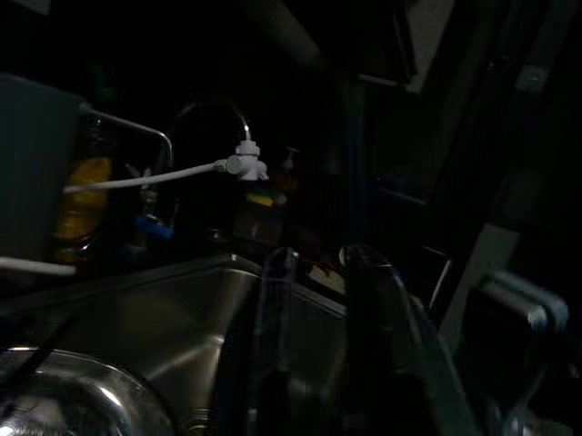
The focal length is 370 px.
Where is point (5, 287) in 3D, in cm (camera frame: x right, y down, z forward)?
(-31.5, 7.9, 39.9)

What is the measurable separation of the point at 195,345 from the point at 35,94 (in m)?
0.544

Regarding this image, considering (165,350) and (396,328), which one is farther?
(165,350)

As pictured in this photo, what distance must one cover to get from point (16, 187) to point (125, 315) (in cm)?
26.2

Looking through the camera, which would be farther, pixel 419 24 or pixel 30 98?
pixel 419 24

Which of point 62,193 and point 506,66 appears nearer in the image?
point 62,193

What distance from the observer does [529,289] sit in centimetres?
20.9

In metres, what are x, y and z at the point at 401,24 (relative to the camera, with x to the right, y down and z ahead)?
(0.202, -0.359, 0.687)

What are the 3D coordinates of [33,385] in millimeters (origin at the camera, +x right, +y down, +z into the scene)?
(-159, 104, 222)

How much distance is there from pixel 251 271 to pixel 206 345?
17.9 cm

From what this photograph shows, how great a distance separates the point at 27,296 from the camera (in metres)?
0.430

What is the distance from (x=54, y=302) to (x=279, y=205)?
0.598m

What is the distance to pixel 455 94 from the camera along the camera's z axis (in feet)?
3.196

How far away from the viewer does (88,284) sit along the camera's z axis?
52.1cm

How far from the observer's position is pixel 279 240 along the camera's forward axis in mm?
1000

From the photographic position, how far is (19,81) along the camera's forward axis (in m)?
0.353

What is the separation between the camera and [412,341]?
0.226 feet

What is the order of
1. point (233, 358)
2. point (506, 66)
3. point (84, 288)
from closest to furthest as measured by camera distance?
1. point (233, 358)
2. point (84, 288)
3. point (506, 66)

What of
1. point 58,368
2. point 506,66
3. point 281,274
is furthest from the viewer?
point 506,66

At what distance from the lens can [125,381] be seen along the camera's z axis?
0.248 metres

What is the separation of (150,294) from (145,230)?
10.7 cm

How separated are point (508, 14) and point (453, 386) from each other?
3.791 ft

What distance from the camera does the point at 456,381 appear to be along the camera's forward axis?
2.61 inches
